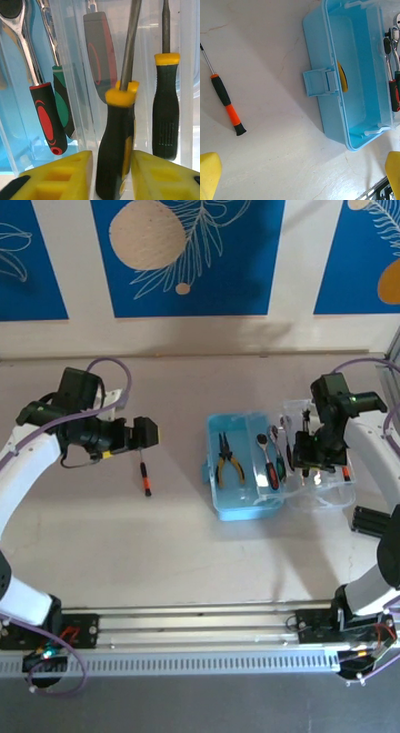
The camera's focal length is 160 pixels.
The yellow-and-black screwdriver near (114, 137) is at a depth of 3.2 inches.
The Euclidean distance from the point at (172, 20) to the yellow-and-black screwdriver near (114, 137) measures 6.2 inches.
From where the picture was taken, the point at (128, 86) is about 3.2 inches away.
Looking at the point at (145, 94) and the point at (17, 22), what sits nearer the lens is the point at (17, 22).
